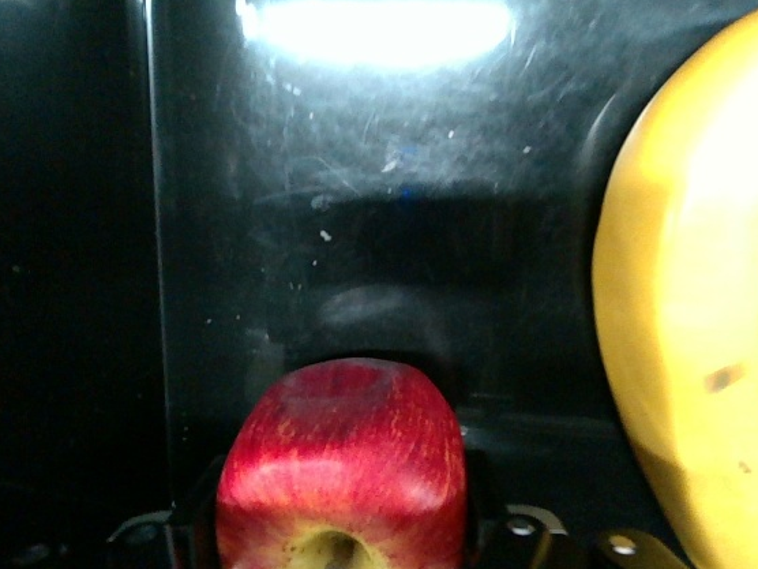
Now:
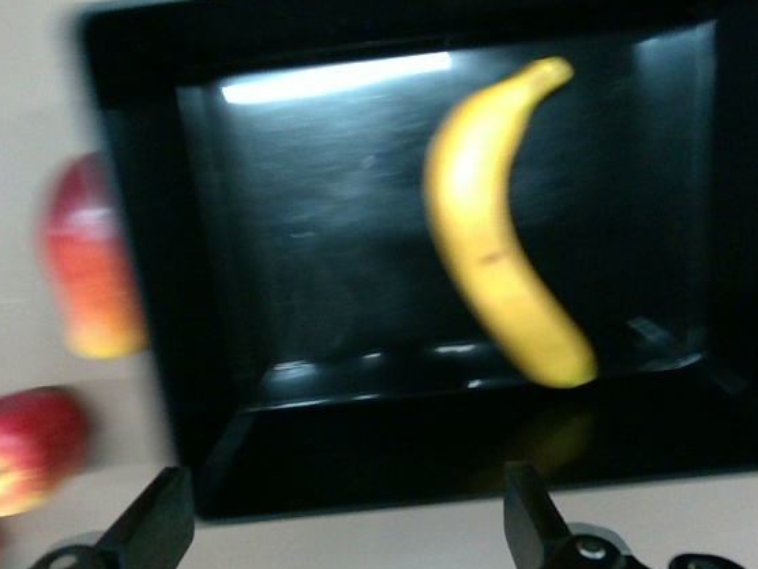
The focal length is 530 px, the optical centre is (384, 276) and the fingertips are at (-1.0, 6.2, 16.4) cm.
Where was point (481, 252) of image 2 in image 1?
[717, 364]
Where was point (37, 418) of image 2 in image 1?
out of view
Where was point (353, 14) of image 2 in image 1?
out of view
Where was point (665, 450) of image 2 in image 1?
out of view
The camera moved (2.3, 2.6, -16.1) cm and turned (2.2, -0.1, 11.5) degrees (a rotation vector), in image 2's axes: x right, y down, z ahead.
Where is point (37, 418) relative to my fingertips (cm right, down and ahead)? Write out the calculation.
Same point in image 1: out of view, so can't triangulate
Depth ≈ 31.0 cm
Right of the camera ≈ -20.6 cm
Down from the camera ≈ 8.4 cm
Offset = (right, down, depth) - fingertips = (-20.6, 8.4, 31.0) - (-1.0, 6.2, 16.4) = (-19.6, 2.2, 14.6) cm
Between the fingers? no
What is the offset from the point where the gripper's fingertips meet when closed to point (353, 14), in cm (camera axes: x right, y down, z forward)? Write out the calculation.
Same point in image 1: out of view, so can't triangulate
Depth ≈ 24.9 cm
Right of the camera = (x - centre x) · depth / focal length = (353 - 384) · 24.9 / 530 = -1.5 cm
Down from the camera = (y - centre y) · depth / focal length = (14 - 276) · 24.9 / 530 = -12.3 cm
Offset = (right, down, depth) - fingertips = (-1.5, -12.3, 24.9) - (-1.0, 6.2, 16.4) = (-0.5, -18.5, 8.5) cm
Between the fingers? no
